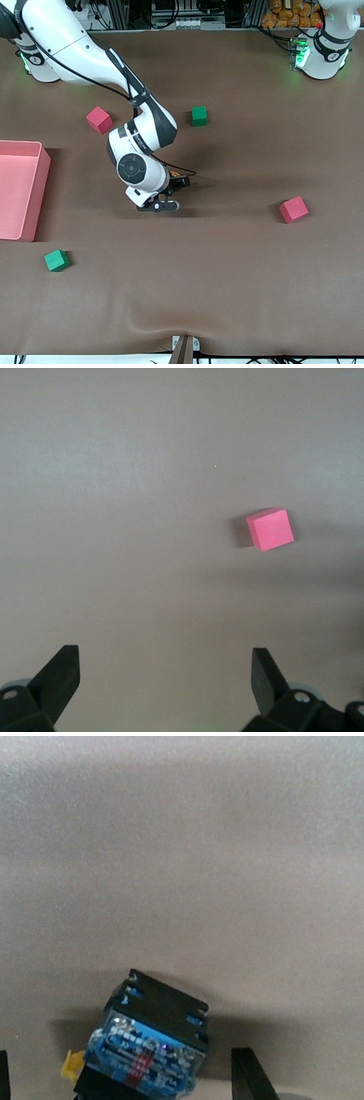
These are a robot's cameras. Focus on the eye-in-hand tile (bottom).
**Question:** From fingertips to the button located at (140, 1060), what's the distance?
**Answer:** About 39 millimeters

